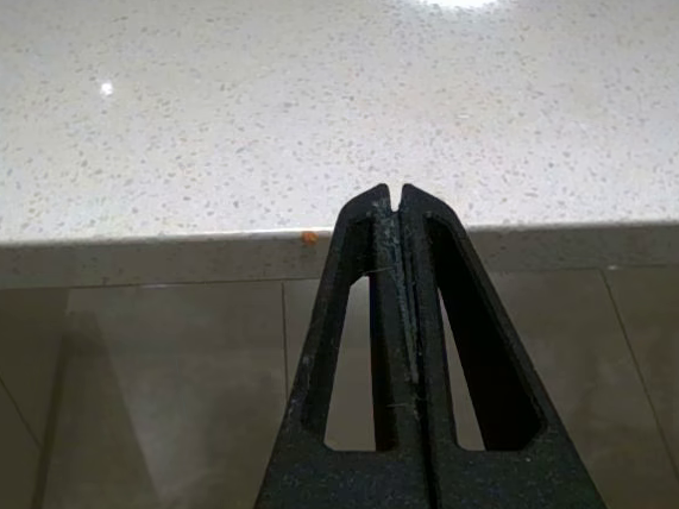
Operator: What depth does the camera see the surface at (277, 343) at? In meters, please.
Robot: The camera is 1.348 meters from the surface at (277, 343).
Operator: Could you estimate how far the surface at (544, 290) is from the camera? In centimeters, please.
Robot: Depth: 145.0 centimeters.
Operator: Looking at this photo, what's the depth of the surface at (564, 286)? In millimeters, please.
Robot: That's 1459 millimeters.
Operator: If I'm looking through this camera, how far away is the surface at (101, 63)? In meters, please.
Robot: Approximately 0.467 meters.
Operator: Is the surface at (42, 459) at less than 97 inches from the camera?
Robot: Yes.
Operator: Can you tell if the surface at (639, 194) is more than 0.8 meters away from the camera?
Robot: No.
